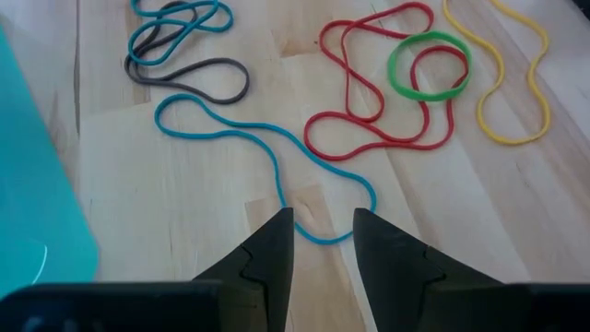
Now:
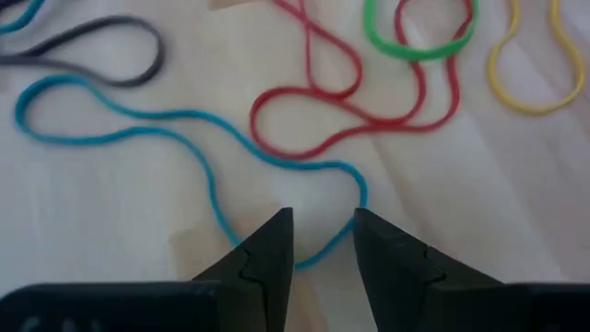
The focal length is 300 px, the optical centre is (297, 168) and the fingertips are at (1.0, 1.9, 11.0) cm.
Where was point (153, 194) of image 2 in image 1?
[237, 175]
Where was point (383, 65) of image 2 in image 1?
[399, 102]
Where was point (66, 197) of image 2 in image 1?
[182, 172]
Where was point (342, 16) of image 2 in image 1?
[373, 66]
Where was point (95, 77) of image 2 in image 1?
[203, 96]
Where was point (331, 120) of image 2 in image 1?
[360, 137]
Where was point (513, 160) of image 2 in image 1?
[490, 177]
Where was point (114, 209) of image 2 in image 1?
[211, 183]
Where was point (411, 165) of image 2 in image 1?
[414, 173]
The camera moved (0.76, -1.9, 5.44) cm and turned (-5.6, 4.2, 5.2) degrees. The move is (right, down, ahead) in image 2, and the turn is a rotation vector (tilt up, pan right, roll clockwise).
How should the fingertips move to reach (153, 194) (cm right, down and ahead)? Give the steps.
In image 1: (237, 175)
Lens distortion: small
Without the rotation = (237, 175) rotated by (5.6, -4.2, -5.2) degrees = (213, 152)
Shift in x = 213 - 153 = 60 px
Pixels from centre = 213 - 297 = -84 px
Depth = (focal length × move right - pixels from centre × move ahead) / shift = (300 × 0.76 - (-84) × 5.44) / 60 = (228 - (-456.96)) / 60 = 684.96 / 60 = 11.4 cm
Right of the camera = (x - centre x) × depth / focal length = (153 - 297) × 11.4 / 300 = -5.5 cm
Down from the camera = (y - centre y) × depth / focal length = (194 - 168) × 11.4 / 300 = 1.0 cm
Offset = (right, down, depth) - fingertips = (-5.5, 1.0, 11.4) - (1.0, 1.9, 11.0) = (-6.5, -0.9, 0.4) cm
Between the fingers? no
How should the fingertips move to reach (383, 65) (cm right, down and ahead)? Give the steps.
In image 1: (399, 102)
Lens distortion: small
Without the rotation = (399, 102) rotated by (5.6, -4.2, -5.2) degrees = (370, 64)
Shift in x = 370 - 383 = -13 px
Pixels from centre = 370 - 297 = 73 px
Depth = (focal length × move right - pixels from centre × move ahead) / shift = (300 × 0.76 - 73 × 5.44) / (-13) = (228 - 397.12) / (-13) = -169.12 / (-13) = 13.0 cm
Right of the camera = (x - centre x) × depth / focal length = (383 - 297) × 13.0 / 300 = 3.7 cm
Down from the camera = (y - centre y) × depth / focal length = (65 - 168) × 13.0 / 300 = -4.5 cm
Offset = (right, down, depth) - fingertips = (3.7, -4.5, 13.0) - (1.0, 1.9, 11.0) = (2.7, -6.4, 2.0) cm
Between the fingers? no
